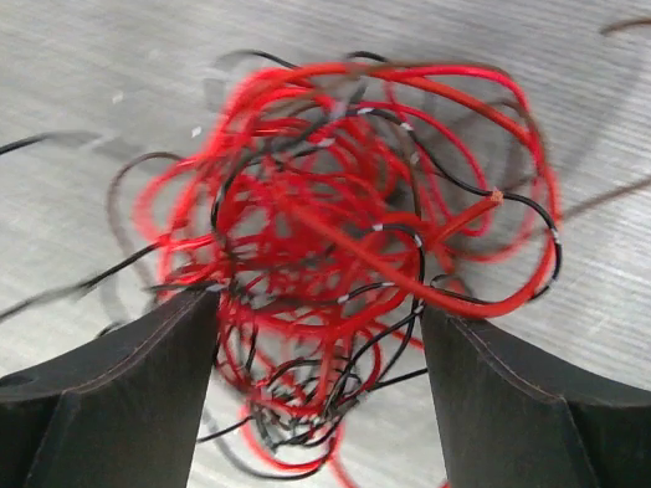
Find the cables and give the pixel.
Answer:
(350, 235)

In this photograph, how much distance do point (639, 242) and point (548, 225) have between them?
28 mm

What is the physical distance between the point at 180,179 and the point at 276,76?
55 millimetres

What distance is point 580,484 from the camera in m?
0.060

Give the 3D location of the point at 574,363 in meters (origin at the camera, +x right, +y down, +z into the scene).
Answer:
(0.086, 0.041, 0.166)

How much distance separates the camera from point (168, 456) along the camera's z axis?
105 mm

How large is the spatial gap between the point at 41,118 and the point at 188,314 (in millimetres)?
130

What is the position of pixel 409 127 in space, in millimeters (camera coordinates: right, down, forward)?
(27, -38, 157)

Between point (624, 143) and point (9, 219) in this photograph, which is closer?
point (624, 143)

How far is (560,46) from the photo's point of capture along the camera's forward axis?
0.477 ft

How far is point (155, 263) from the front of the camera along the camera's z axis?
198 millimetres

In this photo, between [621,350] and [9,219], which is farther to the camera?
[9,219]

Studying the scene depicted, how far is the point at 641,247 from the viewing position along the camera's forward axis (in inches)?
6.02

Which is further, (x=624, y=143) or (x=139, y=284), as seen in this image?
(x=139, y=284)

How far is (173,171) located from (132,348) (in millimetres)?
106

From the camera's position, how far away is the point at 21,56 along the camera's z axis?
190mm

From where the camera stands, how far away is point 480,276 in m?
0.167

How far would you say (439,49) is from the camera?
0.504ft
